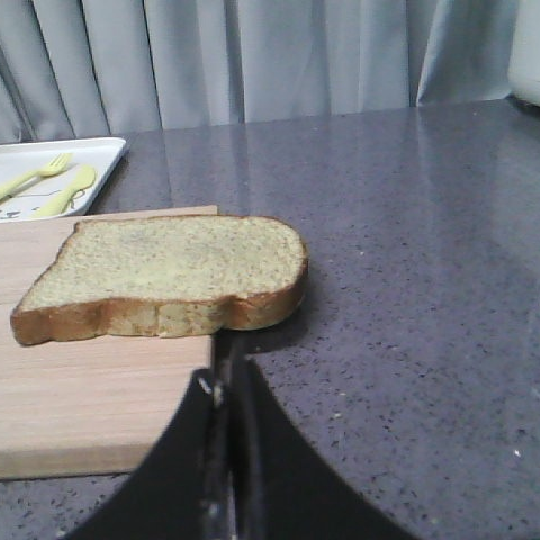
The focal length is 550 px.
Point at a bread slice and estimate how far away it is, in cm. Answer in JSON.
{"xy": [169, 276], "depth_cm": 28.3}
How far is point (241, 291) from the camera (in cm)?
26.2
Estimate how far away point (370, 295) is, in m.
0.31
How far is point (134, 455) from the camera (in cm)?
20.8
